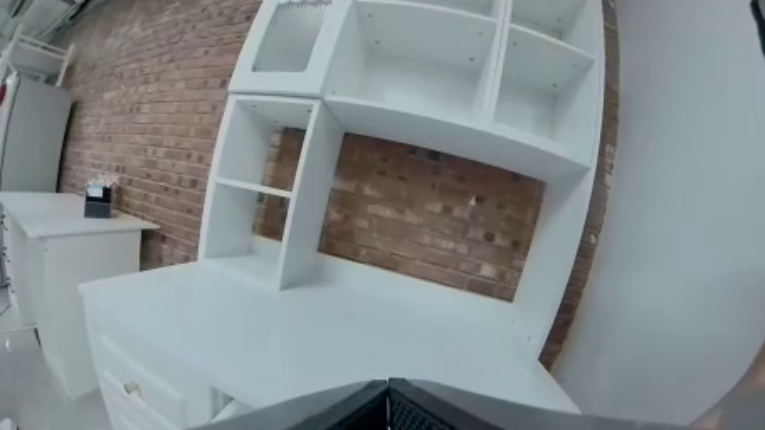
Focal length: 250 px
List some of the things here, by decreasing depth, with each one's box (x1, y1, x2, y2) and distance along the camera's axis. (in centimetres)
white cabinet: [493, 27, 600, 166], 68.1 cm
white cabinet: [200, 96, 343, 289], 63.4 cm

